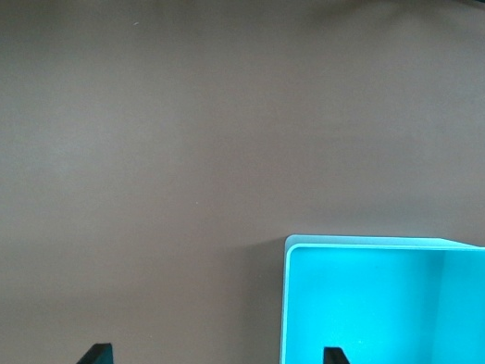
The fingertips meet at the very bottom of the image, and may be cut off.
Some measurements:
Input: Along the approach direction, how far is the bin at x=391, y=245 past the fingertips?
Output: 9.2 in.
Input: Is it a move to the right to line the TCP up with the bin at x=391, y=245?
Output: Yes.
